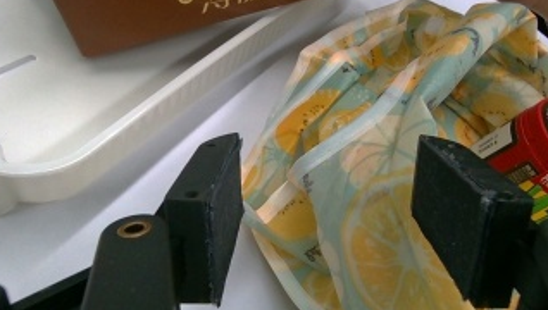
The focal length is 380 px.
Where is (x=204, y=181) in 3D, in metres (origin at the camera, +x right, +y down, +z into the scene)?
(-0.015, 0.006, 0.080)

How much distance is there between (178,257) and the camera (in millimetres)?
74

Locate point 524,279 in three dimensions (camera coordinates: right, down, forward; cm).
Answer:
(4.7, 2.4, 6.8)

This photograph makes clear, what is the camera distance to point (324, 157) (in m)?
0.144

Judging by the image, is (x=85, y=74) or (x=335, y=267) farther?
(x=85, y=74)

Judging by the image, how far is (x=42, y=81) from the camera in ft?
0.609

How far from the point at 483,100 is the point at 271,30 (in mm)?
187

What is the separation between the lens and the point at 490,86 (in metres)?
0.287

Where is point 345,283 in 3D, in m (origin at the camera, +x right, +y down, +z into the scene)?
(0.025, 0.045, 0.129)

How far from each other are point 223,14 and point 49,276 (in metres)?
0.155

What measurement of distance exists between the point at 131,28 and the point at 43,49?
0.045 meters

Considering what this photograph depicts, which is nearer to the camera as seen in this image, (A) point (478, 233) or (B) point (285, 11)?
(A) point (478, 233)

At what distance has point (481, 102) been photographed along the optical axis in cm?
30.0

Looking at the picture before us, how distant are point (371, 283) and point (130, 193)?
0.377 feet

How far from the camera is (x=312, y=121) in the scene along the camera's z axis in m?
0.183

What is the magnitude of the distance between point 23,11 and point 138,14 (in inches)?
2.53

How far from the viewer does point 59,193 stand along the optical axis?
154mm

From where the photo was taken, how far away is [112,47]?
19.8cm

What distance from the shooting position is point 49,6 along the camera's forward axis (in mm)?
208

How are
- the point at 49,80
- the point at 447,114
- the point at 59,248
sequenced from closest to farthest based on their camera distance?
the point at 59,248 → the point at 49,80 → the point at 447,114

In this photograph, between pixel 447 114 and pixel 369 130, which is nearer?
pixel 369 130

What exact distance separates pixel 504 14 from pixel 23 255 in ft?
0.870

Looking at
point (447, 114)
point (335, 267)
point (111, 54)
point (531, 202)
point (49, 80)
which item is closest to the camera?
point (531, 202)
